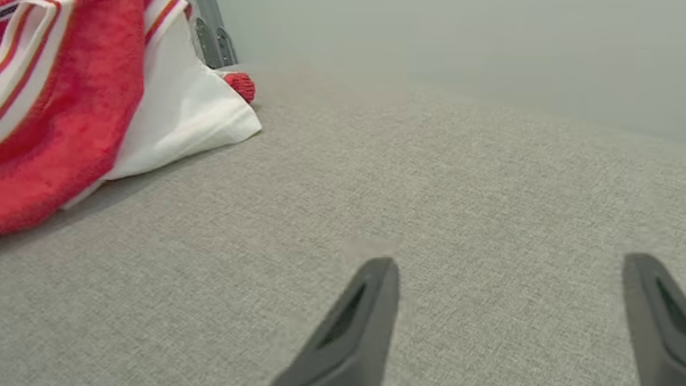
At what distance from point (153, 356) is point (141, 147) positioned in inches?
6.45

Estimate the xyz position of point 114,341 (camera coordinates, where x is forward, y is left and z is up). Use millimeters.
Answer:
(279, 100, -67)

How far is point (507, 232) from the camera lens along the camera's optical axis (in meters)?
0.279

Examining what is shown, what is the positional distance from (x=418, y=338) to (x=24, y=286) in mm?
215

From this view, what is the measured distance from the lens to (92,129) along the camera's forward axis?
372mm

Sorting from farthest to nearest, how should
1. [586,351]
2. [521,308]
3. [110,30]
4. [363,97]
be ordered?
[363,97], [110,30], [521,308], [586,351]

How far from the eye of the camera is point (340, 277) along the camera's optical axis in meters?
0.278

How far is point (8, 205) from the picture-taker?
35.7 cm

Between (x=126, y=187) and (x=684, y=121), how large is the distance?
57.3 centimetres

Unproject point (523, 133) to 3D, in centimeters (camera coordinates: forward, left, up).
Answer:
(38.1, -12.6, 4.2)

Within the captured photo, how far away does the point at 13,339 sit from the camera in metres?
0.297

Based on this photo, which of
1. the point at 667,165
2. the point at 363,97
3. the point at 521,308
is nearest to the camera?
the point at 521,308

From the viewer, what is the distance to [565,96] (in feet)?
2.288

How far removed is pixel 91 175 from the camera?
0.369 meters

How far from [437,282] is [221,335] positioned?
0.098 meters

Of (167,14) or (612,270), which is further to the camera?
(167,14)

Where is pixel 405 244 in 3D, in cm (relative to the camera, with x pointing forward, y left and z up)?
(28.9, -3.2, -2.6)

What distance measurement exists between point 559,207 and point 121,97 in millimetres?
264

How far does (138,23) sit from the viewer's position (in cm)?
38.0

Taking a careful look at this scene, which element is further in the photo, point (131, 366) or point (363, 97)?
point (363, 97)

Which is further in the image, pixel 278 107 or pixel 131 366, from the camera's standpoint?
pixel 278 107

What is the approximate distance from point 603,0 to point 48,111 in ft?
1.790

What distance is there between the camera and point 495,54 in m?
0.751
